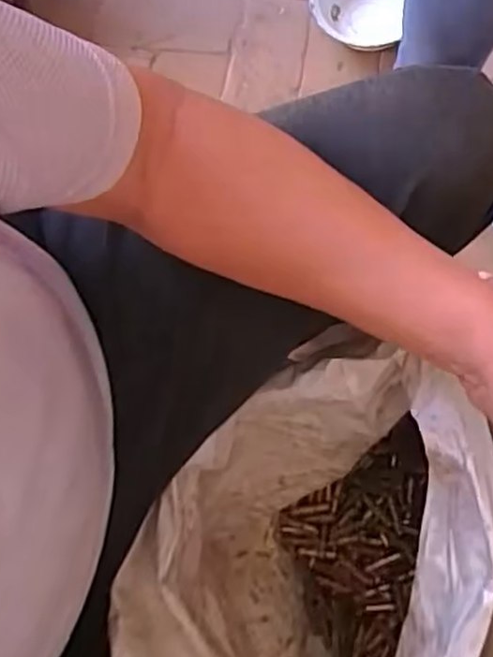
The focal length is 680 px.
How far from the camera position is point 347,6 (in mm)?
989

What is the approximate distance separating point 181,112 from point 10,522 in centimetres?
21.3

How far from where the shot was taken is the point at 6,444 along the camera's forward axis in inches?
13.78

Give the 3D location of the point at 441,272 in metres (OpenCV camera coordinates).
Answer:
(0.106, -0.030, 0.361)

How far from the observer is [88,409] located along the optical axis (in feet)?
1.398

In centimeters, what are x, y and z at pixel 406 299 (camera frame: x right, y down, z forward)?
(8.6, -1.6, 36.0)

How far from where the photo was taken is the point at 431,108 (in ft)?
1.316

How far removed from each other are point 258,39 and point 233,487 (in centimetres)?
65.7

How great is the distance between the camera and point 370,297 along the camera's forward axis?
37.0 cm

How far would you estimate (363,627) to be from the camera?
82.1 cm

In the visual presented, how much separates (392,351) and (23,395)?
0.241 m

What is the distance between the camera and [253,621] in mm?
720

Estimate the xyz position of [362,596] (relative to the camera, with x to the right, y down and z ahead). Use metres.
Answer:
(0.134, 0.276, 0.818)

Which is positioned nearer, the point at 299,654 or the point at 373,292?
the point at 373,292

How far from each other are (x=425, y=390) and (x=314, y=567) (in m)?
0.392

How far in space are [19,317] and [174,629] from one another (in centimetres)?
31.8

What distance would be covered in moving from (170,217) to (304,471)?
1.054 feet

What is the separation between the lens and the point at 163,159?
0.384m

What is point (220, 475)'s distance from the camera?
642mm
